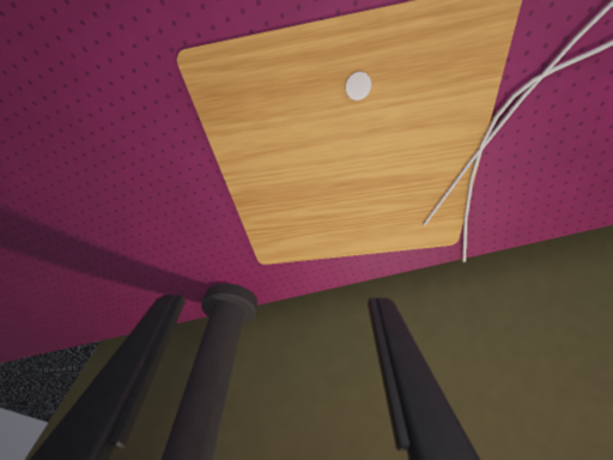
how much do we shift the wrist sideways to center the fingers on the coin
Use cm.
right 5.7 centimeters
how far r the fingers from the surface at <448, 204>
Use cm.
29.5 centimeters
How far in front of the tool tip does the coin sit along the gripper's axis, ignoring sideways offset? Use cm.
20.9 centimeters
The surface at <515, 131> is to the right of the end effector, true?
yes
